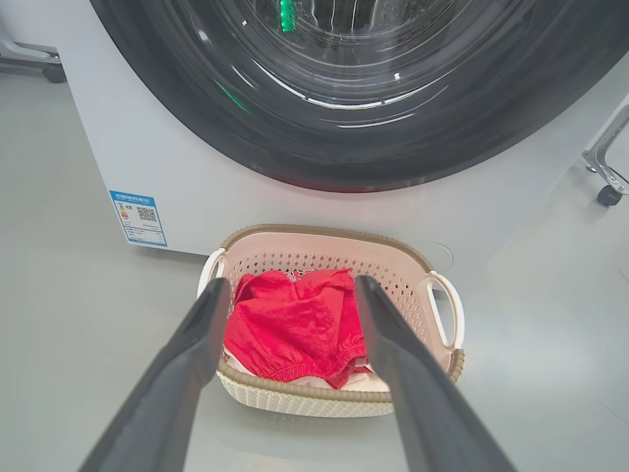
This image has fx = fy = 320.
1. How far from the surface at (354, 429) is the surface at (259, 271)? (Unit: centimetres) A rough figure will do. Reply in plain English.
From the surface at (259, 271) to the surface at (354, 429) it is 23 cm.
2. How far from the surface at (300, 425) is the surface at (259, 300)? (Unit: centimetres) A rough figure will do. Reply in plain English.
From the surface at (259, 300) to the surface at (300, 425) it is 16 cm.
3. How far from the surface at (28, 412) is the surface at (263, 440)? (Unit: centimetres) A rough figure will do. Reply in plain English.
From the surface at (263, 440) to the surface at (28, 412) it is 26 cm.
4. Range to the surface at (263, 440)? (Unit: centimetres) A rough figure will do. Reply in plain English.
The estimated depth of the surface at (263, 440) from the camera is 37 cm.
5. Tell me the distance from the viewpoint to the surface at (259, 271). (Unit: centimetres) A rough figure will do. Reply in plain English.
Seen from the camera, the surface at (259, 271) lies at a depth of 42 cm.
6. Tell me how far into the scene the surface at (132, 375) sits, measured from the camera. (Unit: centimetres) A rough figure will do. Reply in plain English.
The distance between the lens and the surface at (132, 375) is 37 cm.
